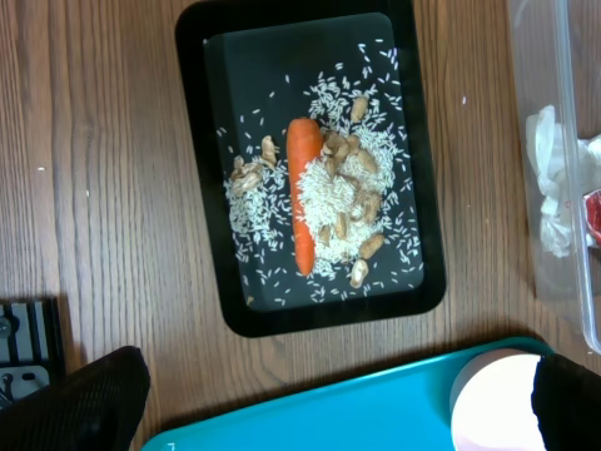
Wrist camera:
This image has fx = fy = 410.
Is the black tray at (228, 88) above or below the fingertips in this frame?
Above.
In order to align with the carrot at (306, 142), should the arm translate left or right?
Left.
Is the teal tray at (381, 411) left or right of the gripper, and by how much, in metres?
Right by 0.037 metres.
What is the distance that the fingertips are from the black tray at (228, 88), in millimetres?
Roughly 315 millimetres.
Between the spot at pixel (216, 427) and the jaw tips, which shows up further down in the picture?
The spot at pixel (216, 427).
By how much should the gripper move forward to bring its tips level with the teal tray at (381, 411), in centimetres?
Roughly 19.5 centimetres.
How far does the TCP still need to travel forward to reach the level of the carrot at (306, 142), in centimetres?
Roughly 25.5 centimetres.
